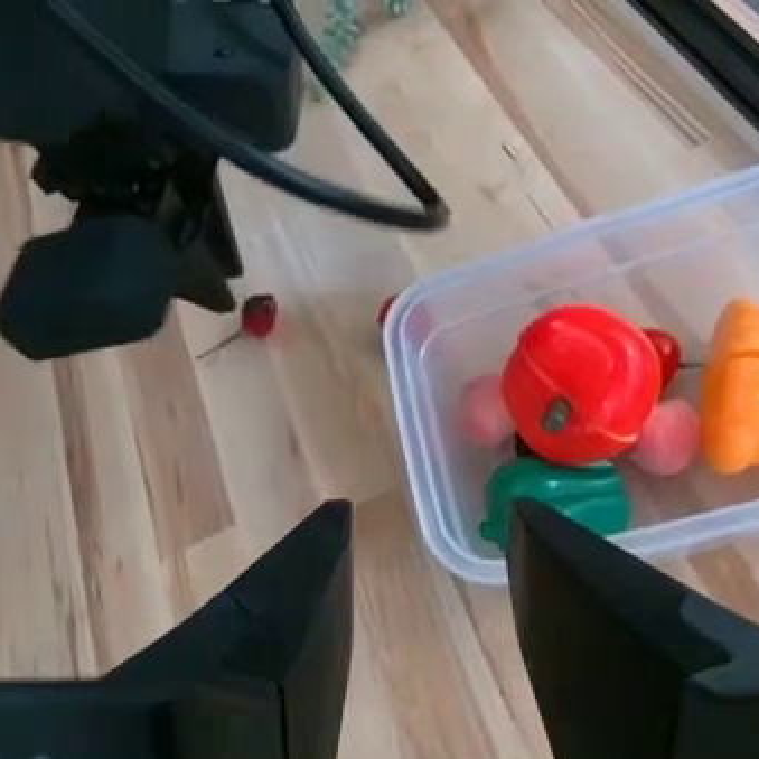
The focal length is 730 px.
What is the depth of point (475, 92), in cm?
43.8
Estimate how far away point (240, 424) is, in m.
0.387
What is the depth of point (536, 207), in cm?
38.9
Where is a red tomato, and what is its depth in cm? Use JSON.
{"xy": [583, 368], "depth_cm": 26.2}
